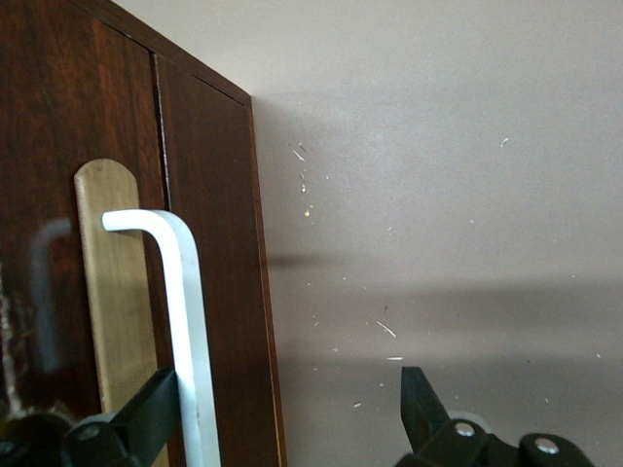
**Question:** What's the range from the camera to the surface at <333, 208>? A rough figure will do. Reply in plain English.
**Answer:** Estimated at 28 cm.

**Question:** So how far away from us is the surface at <493, 262> in this picture? A rough figure will do. Reply in plain English.
**Answer:** Somewhere near 25 cm.

**Question:** What is the depth separation between the surface at <77, 332> and the surface at <532, 309>, the farther of the two? A rough figure will do. Reply in plain English.
**Answer:** I'd say 12 cm.

**Question:** What depth does the camera see the surface at <400, 86> at? A rough figure will do. Reply in plain English.
**Answer:** Approximately 26 cm.

